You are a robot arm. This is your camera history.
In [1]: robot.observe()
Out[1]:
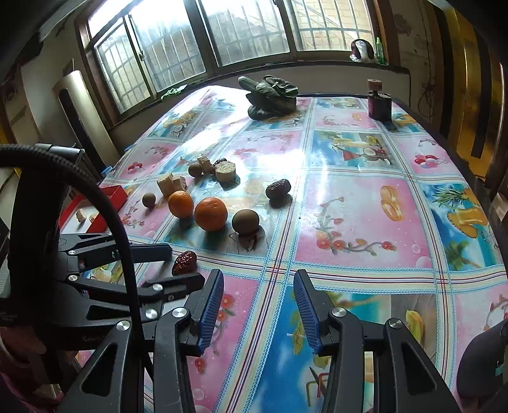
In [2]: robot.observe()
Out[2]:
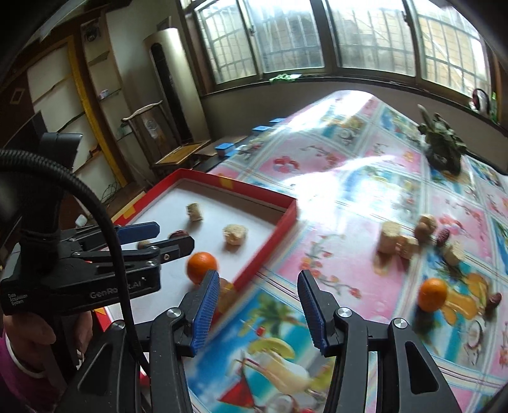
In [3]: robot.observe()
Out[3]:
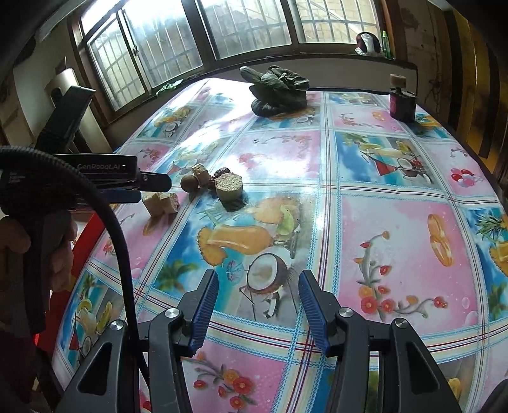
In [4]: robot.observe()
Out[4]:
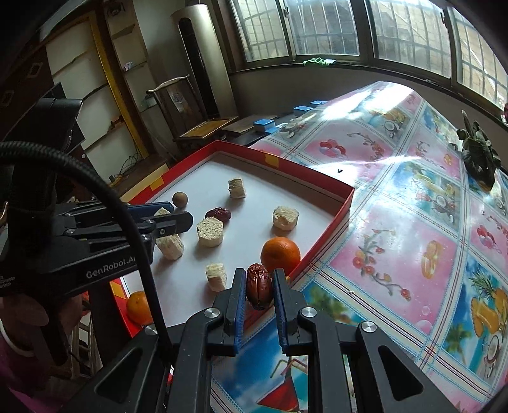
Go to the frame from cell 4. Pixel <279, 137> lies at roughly 330 mm from the camera.
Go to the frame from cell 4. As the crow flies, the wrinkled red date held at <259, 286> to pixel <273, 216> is 103 mm.
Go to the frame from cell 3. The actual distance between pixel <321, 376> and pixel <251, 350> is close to 48 mm.
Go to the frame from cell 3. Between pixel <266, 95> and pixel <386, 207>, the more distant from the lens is pixel <266, 95>.
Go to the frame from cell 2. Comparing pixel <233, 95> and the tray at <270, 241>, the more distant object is pixel <233, 95>.
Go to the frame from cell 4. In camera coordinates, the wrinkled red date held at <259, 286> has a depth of 113 mm.
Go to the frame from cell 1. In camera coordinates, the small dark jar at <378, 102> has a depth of 295 mm.
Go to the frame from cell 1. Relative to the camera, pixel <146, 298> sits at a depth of 103 mm.
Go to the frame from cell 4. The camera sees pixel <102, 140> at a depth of 1333 mm.
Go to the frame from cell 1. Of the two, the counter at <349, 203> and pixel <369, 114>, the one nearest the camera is the counter at <349, 203>.
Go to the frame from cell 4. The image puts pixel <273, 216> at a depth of 204 mm.
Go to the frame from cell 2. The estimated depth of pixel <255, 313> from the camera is 173 mm.
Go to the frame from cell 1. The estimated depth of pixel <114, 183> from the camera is 396 mm.
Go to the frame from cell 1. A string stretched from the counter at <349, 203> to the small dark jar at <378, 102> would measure 311 mm.
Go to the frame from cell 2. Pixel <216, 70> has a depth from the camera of 1596 mm.
